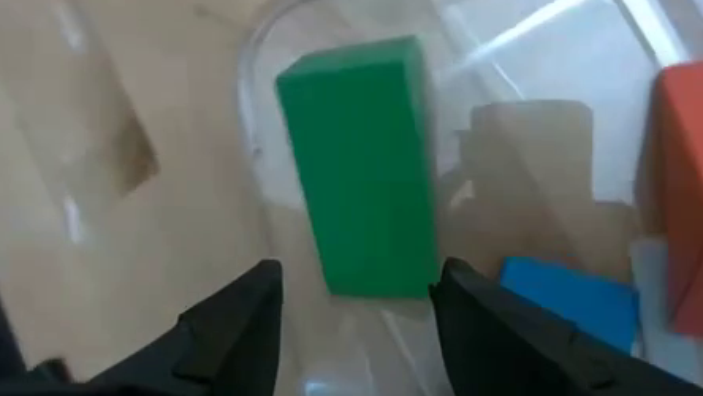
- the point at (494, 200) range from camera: 13 centimeters
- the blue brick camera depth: 12 centimeters
